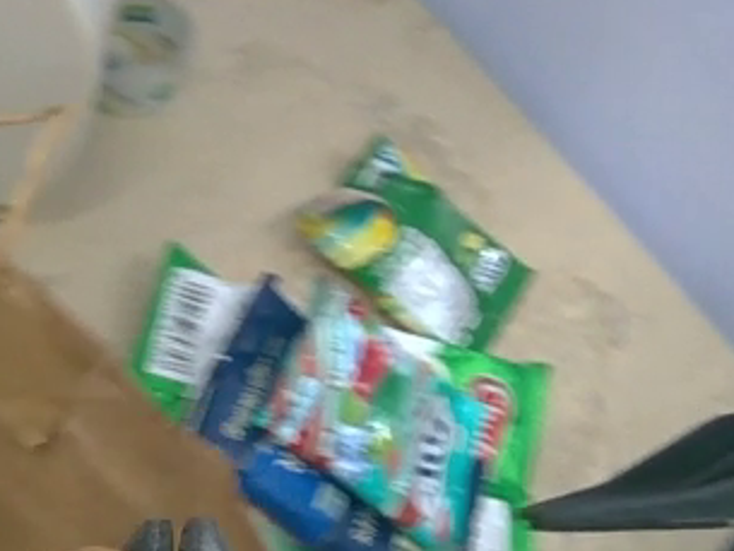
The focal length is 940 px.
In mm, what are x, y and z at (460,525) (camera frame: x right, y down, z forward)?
(60, 162, 608)

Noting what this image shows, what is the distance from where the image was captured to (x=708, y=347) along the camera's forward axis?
2.798 feet

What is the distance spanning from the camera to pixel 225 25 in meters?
0.790

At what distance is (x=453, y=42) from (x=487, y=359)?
1.191ft

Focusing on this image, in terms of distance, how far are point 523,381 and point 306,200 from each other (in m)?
0.209

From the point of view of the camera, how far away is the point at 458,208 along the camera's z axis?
80.0 centimetres

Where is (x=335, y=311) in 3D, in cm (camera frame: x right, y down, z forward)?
(-2.0, 2.3, 58.9)

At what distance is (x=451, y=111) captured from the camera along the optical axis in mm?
863

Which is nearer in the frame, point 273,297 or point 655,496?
point 655,496

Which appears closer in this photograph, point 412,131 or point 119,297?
point 119,297

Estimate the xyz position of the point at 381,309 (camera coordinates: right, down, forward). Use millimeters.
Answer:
(9, 25, 689)

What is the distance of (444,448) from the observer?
631 millimetres

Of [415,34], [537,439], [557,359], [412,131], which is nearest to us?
[537,439]

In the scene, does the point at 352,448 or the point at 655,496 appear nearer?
the point at 655,496

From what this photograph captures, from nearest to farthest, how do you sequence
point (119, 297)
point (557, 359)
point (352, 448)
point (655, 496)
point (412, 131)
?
point (655, 496) → point (352, 448) → point (119, 297) → point (557, 359) → point (412, 131)

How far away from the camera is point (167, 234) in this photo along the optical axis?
650 mm

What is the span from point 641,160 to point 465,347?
12.24 inches

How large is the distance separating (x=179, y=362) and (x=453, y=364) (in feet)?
0.667

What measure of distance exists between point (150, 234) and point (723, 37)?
491mm

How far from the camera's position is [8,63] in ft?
1.512

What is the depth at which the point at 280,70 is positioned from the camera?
790 mm

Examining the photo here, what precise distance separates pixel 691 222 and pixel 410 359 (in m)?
0.389

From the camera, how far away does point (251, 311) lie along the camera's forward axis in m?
0.588
